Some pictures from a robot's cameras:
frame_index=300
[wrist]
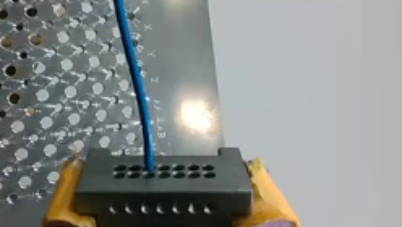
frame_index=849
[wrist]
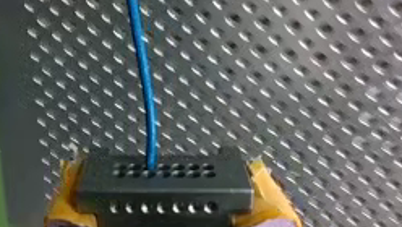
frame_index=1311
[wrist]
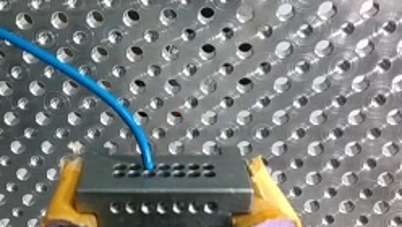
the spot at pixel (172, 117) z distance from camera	28.6 cm
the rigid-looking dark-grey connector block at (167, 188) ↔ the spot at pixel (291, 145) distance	18.4 cm
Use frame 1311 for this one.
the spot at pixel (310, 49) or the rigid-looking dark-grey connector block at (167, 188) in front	the rigid-looking dark-grey connector block at (167, 188)
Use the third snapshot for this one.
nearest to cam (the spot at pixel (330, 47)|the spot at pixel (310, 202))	the spot at pixel (330, 47)
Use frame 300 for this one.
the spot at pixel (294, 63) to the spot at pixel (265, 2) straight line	5.9 cm
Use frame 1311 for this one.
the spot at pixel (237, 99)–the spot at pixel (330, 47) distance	5.5 cm
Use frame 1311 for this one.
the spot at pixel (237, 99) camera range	27.7 cm
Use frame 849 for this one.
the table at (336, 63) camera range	34.1 cm
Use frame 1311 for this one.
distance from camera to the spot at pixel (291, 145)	28.8 cm
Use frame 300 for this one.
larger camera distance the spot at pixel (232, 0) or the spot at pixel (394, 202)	the spot at pixel (394, 202)
